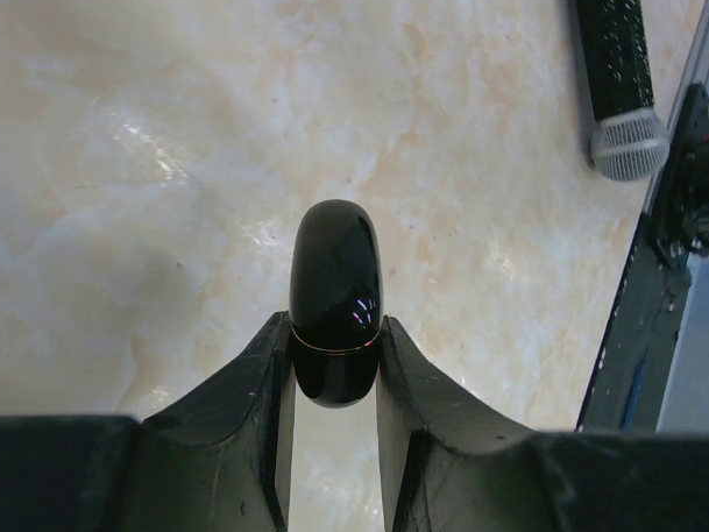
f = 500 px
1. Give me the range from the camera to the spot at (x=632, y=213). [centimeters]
44.0 cm.
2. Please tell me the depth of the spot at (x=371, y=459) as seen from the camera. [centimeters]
25.1 cm.
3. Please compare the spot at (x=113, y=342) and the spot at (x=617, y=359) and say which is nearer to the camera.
The spot at (x=113, y=342).
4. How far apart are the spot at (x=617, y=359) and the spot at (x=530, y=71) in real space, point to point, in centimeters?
24.1 cm.
